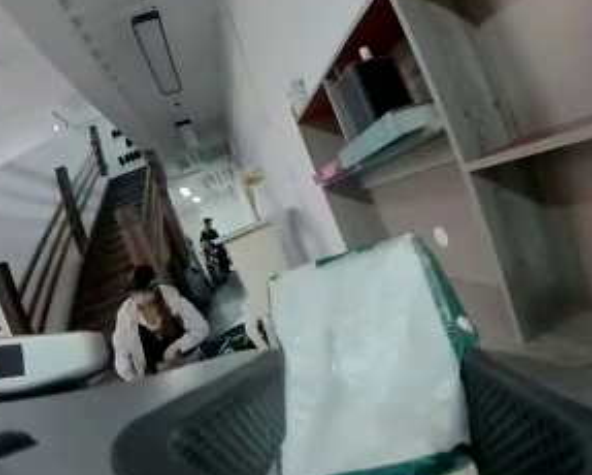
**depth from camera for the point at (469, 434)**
roughly 0.3 ft

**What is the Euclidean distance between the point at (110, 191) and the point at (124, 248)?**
roughly 6.5 ft

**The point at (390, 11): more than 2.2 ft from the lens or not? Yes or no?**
no

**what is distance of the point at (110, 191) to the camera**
roughly 18.2 ft

